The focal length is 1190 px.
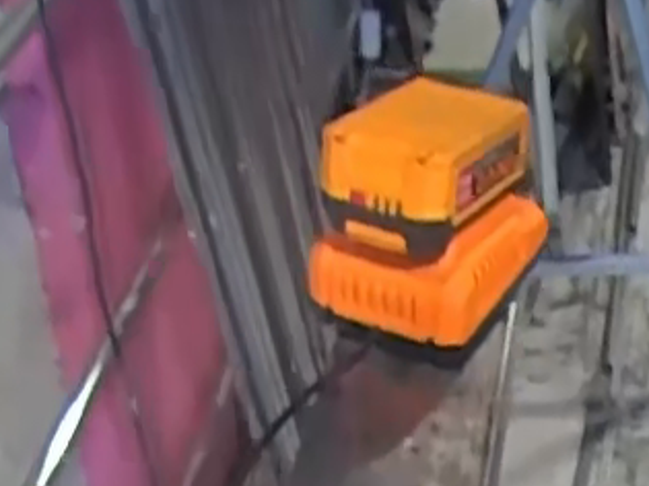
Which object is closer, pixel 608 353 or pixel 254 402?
pixel 254 402

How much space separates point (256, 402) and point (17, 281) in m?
0.299

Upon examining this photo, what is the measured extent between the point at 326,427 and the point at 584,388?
1.437m

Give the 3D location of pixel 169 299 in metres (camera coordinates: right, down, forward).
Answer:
(-0.159, 0.059, 1.254)

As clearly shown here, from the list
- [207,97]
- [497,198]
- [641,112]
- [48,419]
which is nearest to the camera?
[497,198]

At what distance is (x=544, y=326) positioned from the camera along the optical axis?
2031mm

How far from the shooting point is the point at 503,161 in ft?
2.078

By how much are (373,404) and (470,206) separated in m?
0.131

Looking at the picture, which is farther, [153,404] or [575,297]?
[575,297]

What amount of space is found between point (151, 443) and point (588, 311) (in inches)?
39.52

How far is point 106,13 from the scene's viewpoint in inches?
37.71

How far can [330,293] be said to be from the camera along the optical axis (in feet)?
2.107

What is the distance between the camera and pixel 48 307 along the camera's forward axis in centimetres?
119.2

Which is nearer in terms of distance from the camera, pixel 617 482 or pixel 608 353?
pixel 617 482

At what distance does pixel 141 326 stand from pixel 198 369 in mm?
106

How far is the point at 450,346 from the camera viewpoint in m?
0.625

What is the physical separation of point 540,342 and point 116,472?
886mm

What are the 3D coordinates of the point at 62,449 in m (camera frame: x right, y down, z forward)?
(-0.278, 0.221, 1.304)

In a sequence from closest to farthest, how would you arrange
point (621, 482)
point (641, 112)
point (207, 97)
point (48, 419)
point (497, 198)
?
point (497, 198) < point (207, 97) < point (48, 419) < point (621, 482) < point (641, 112)

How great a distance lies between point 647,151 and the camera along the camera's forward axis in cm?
268.3

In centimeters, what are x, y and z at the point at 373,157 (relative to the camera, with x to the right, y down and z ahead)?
(2.5, -4.3, 59.6)

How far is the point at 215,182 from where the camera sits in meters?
1.107

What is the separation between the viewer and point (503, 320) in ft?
2.159
